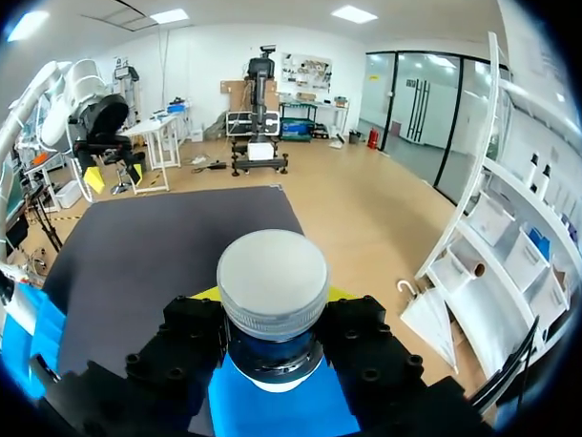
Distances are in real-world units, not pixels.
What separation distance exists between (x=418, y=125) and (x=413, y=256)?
2827mm

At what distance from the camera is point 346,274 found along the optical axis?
4.394ft

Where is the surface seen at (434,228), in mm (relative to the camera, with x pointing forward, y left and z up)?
(1817, -1584, -126)

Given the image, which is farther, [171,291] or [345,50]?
[345,50]

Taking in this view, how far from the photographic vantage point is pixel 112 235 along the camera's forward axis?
366 millimetres

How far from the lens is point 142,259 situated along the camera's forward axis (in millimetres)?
339

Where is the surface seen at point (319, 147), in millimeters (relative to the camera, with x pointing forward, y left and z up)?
(3519, -522, 1298)

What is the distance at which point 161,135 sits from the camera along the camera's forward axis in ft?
5.268

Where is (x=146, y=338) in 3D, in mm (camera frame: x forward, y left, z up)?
(217, 227, -195)

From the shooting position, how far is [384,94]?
3.471 meters

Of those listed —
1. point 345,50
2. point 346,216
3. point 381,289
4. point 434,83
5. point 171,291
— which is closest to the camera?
point 171,291

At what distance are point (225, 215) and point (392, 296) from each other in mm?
1231

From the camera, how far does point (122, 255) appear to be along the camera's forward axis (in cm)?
33.0

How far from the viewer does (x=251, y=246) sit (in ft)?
0.231

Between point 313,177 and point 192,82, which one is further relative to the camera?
point 192,82

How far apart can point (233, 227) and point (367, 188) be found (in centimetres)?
225.0

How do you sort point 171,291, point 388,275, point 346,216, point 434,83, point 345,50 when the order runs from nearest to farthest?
point 171,291, point 388,275, point 346,216, point 434,83, point 345,50

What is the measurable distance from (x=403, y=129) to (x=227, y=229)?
4.133 m

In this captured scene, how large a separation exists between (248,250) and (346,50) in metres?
5.182

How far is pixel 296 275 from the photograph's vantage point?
0.061 meters

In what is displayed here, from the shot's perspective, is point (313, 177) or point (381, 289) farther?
point (313, 177)

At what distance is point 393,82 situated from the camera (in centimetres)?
312.0

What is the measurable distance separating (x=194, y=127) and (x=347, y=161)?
3063 mm
